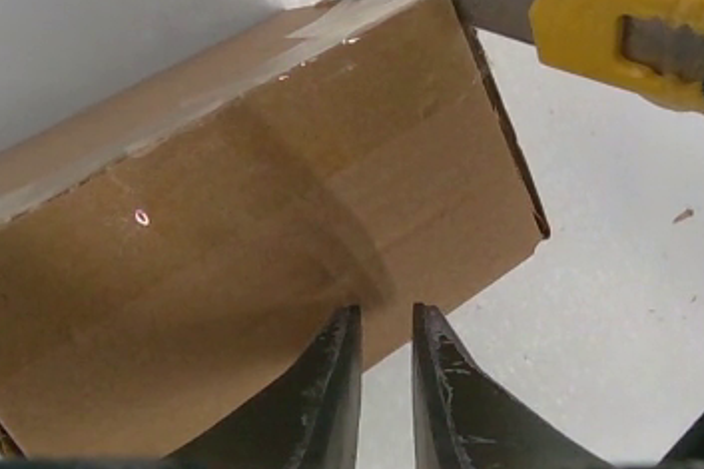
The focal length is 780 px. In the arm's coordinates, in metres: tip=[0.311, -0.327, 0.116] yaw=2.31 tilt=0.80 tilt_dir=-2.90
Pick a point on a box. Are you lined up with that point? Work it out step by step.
Box: at (106, 284)
Going straight down, the gripper lands at: (367, 296)
Error right in the image ≈ -0.049 m
Error up in the image ≈ 0.008 m
Image right, in the arm's axes = (cos(yaw), sin(yaw)) = (cos(2.31), sin(2.31)) = (-0.674, 0.739)
Image up, in the arm's axes = (-sin(yaw), cos(yaw)) = (-0.739, -0.674)
Move = error right * image right + error up * image up = -0.049 * (-0.674, 0.739) + 0.008 * (-0.739, -0.674) = (0.027, -0.042) m
New position = tip + move = (0.311, -0.327) + (0.027, -0.042) = (0.338, -0.369) m
Distance to move = sqrt(0.027^2 + (-0.042)^2) = 0.050 m
Lined up (within 0.02 m)? 0.050 >= 0.02, so no
